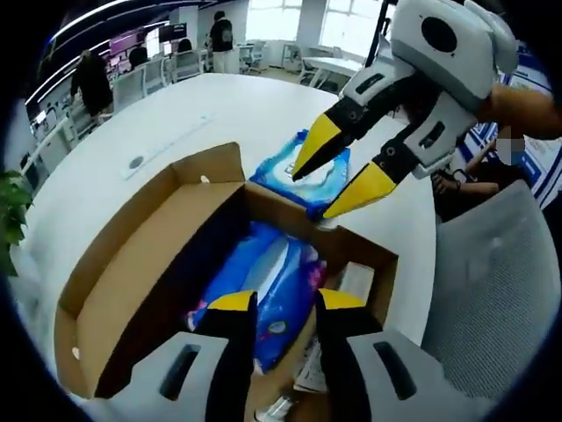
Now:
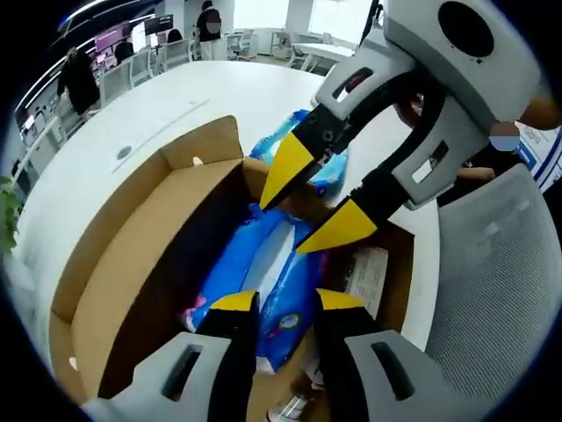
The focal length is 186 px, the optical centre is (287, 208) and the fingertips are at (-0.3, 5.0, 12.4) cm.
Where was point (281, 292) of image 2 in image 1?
[271, 300]
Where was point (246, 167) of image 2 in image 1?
[247, 189]
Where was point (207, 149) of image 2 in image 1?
[213, 170]
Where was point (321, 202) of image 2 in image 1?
[313, 225]
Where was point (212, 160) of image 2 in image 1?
[217, 180]
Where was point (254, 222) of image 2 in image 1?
[253, 239]
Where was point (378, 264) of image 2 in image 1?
[363, 280]
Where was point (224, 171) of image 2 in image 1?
[229, 191]
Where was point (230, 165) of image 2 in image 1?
[234, 186]
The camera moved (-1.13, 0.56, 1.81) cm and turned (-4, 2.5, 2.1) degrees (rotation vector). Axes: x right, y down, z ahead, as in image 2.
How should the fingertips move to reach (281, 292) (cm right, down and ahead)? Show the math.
Match in image 1: (271, 300)
Lens distortion: small
Corrected for the turn = (271, 300) rotated by (4, -2.5, -2.1) degrees = (266, 285)
Parallax in x = 266 - 281 = -15 px
Pixels from centre = 266 - 287 = -21 px
Depth = (focal length * move right - pixels from centre * move ahead) / parallax = (186 * (-1.13) - (-21) * 1.81) / (-15) = (-210.18 - (-38.01)) / (-15) = -172.17 / (-15) = 11.5 cm
Right of the camera ~ -0.4 cm
Down from the camera ~ 5.5 cm
Offset = (right, down, depth) - fingertips = (-0.4, 5.5, 11.5) - (-0.3, 5.0, 12.4) = (-0.1, 0.5, -0.9) cm
Between the fingers? yes
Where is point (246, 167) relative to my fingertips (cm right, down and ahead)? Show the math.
Match in image 1: (247, 189)
Lens distortion: too large to triangulate
Depth ~ 14.0 cm
Right of the camera ~ -3.2 cm
Down from the camera ~ -3.2 cm
Offset = (right, down, depth) - fingertips = (-3.2, -3.2, 14.0) - (-0.3, 5.0, 12.4) = (-2.9, -8.2, 1.6) cm
Between the fingers? no
